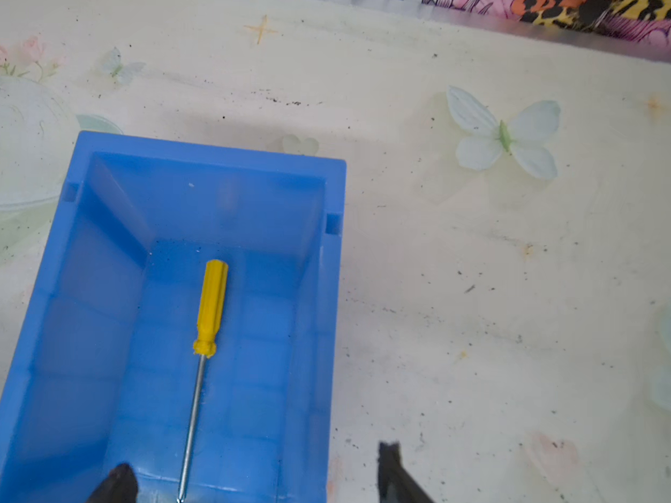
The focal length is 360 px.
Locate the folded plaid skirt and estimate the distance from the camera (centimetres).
No folded plaid skirt visible

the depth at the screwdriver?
25.6 centimeters

